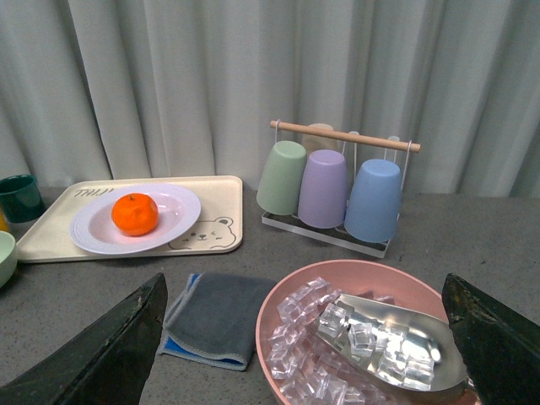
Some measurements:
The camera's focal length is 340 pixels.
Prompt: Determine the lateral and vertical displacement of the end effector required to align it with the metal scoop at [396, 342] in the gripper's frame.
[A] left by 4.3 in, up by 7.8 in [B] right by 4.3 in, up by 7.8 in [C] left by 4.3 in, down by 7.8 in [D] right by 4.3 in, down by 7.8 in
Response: D

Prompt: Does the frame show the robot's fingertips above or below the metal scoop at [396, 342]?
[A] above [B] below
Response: A

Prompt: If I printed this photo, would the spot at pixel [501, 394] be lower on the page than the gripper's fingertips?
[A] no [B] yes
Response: B

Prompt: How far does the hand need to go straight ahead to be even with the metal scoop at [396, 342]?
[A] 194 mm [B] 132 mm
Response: B

